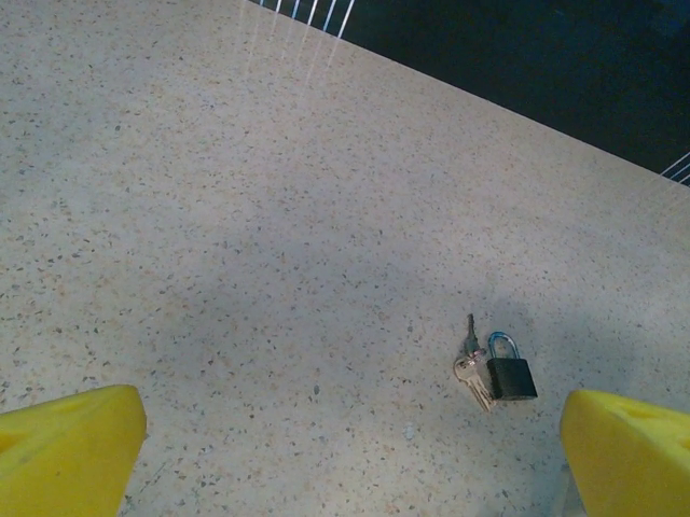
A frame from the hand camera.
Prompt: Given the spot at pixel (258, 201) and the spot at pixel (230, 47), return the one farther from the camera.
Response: The spot at pixel (230, 47).

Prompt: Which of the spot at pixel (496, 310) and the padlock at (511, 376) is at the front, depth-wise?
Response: The padlock at (511, 376).

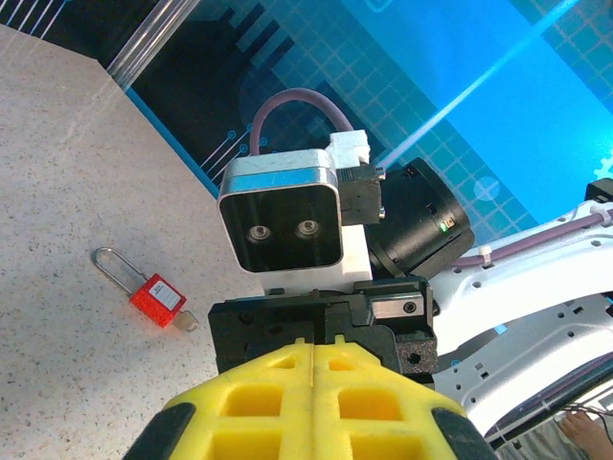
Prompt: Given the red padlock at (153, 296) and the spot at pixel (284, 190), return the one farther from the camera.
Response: The red padlock at (153, 296).

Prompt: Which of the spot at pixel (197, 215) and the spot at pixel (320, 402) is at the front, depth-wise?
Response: The spot at pixel (320, 402).

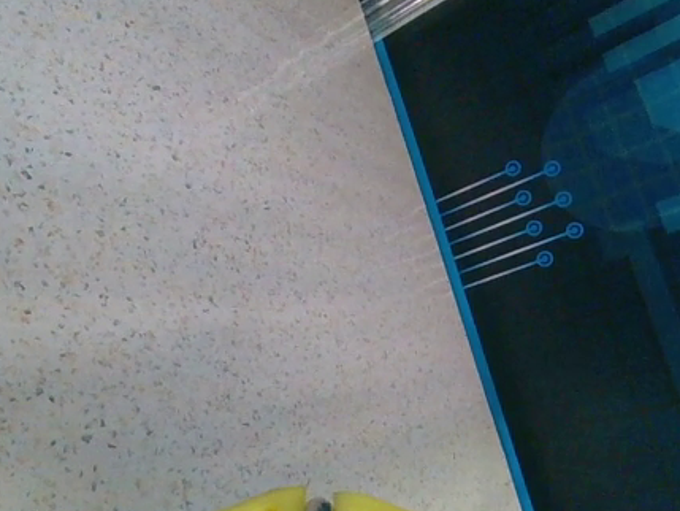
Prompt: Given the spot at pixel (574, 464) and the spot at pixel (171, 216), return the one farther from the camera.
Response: The spot at pixel (574, 464).

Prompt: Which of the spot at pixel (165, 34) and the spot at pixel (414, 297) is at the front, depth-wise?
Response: The spot at pixel (165, 34).

